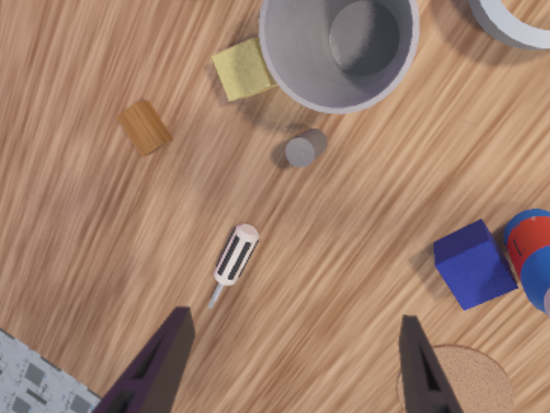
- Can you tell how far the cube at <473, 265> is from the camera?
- 26.8 cm
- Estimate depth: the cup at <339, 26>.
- 28.1 cm
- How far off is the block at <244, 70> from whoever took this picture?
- 28.4 cm
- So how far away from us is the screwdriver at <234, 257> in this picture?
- 35.6 cm
